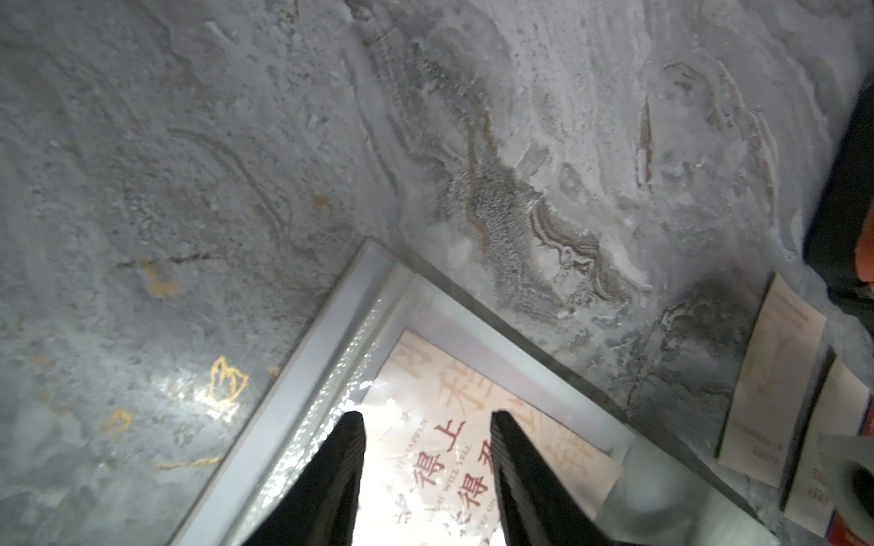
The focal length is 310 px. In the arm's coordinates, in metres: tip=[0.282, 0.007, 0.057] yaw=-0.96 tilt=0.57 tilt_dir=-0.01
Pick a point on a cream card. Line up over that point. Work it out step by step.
Cream card: at (787, 332)
Spot straight below the gripper: (399, 383)
Offset right in the picture ≈ 0.329 m
Offset up in the picture ≈ -0.011 m, after correcting for the viewing angle (in raw pixels, the point is above the landing spot)
Picture right, in the arm's axes = (cos(yaw), sin(yaw)) = (cos(-0.96), sin(-0.96)) = (0.574, -0.819)
Picture up, in the arm's axes = (-sin(yaw), cos(yaw)) = (0.819, 0.574)
Move = offset right × picture right + offset up × picture up = 0.329 × (0.574, -0.819) + (-0.011) × (0.819, 0.574) = (0.180, -0.276) m
Goal = tip + move = (0.282, 0.007) + (0.180, -0.276) = (0.462, -0.269) m
Distance to move = √(0.180² + (-0.276)²) = 0.330 m
Lined up already (within 0.02 m)? 0.330 ≥ 0.02, so no
